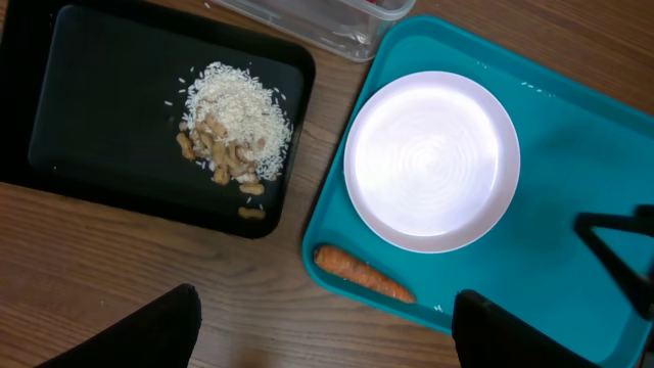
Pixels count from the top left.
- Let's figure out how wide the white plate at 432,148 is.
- 18.5 cm
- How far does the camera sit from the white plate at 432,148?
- 35.8 cm
